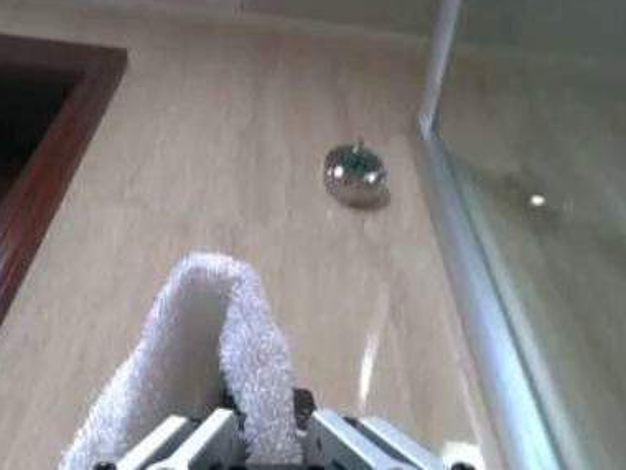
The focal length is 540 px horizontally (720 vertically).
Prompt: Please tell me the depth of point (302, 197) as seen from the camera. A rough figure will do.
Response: It's roughly 30 inches from the lens.

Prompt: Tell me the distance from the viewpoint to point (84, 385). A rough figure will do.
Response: I'd say 19 inches.

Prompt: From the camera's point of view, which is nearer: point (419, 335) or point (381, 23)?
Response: The closer one is point (419, 335).

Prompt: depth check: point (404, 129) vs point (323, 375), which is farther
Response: Looks like point (404, 129).

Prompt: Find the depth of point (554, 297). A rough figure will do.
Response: It's about 23 inches away.

